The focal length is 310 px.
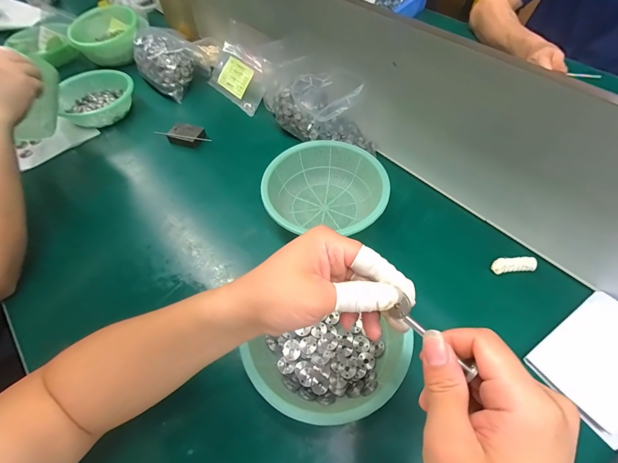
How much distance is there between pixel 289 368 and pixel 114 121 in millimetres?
635

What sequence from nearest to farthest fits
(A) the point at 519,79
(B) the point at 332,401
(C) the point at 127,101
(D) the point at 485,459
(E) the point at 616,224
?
1. (D) the point at 485,459
2. (B) the point at 332,401
3. (E) the point at 616,224
4. (A) the point at 519,79
5. (C) the point at 127,101

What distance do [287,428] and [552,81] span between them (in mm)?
576

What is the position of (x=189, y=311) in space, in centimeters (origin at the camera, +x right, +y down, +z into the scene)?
(-9.8, 6.5, 25.5)

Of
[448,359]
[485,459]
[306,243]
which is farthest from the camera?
[306,243]

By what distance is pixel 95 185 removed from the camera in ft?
1.859

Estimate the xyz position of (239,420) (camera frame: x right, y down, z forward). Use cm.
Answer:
(-8.0, 21.6, 35.5)

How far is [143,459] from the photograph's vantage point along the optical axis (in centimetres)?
32.5

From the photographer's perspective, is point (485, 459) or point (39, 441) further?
point (39, 441)

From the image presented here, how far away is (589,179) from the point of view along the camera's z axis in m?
0.426

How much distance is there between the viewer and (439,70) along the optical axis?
0.498 meters

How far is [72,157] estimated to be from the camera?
0.599 m

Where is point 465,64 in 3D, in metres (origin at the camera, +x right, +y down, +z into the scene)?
(0.242, -0.259, 0.481)

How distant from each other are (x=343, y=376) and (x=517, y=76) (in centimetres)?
48.8

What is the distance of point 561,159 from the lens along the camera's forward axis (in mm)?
447

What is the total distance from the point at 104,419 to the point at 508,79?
65.5 cm

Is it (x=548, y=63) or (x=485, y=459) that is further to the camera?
(x=548, y=63)

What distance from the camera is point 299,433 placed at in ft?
1.135

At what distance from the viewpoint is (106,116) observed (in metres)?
0.651

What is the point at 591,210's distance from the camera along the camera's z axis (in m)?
0.425

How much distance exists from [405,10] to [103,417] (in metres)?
1.115

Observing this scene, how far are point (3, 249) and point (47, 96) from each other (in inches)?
9.46

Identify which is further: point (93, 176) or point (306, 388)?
point (93, 176)
